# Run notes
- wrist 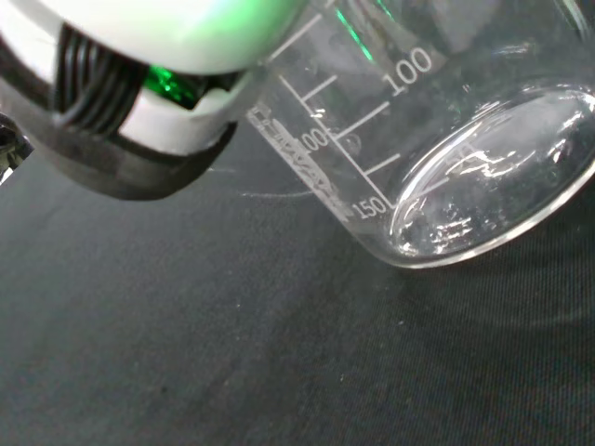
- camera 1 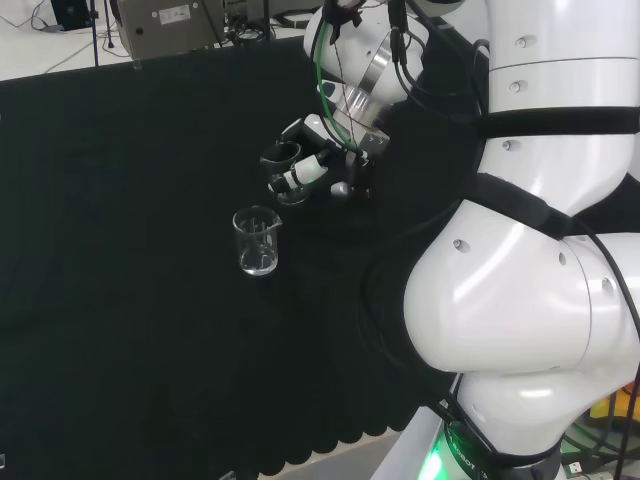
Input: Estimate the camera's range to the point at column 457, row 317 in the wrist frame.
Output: It's roughly 12.3 centimetres from the lens.
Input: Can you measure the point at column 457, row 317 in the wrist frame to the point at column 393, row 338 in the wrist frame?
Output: They're about 1.6 centimetres apart.
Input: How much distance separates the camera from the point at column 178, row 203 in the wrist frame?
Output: Maybe 26.7 centimetres.
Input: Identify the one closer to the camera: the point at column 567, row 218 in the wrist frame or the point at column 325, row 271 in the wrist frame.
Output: The point at column 567, row 218 in the wrist frame sits closer.
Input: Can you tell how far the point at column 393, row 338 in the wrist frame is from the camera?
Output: Close to 12.9 centimetres.
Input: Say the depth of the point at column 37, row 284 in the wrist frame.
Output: About 30.5 centimetres.
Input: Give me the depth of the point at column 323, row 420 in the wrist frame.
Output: Close to 12.5 centimetres.
